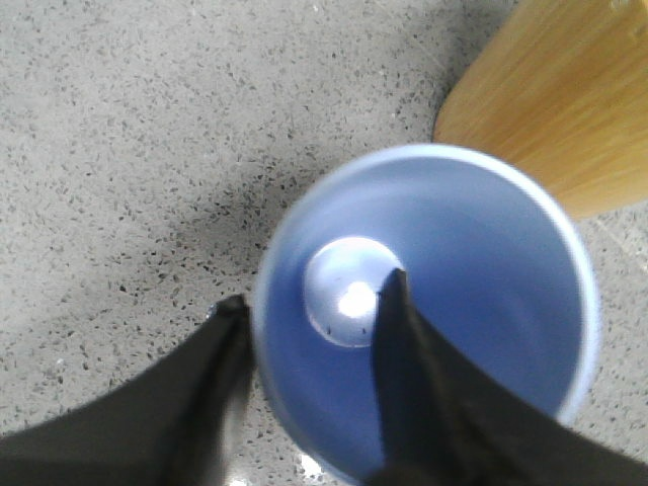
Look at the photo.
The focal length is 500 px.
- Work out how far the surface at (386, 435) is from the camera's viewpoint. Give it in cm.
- It's about 11.4 cm away.
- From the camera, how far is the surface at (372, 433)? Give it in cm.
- It's about 12.6 cm away.
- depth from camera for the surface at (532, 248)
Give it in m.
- 0.122 m.
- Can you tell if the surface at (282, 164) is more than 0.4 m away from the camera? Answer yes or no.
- No
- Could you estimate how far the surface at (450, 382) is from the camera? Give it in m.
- 0.084 m.
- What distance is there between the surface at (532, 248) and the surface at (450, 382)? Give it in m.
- About 0.053 m.
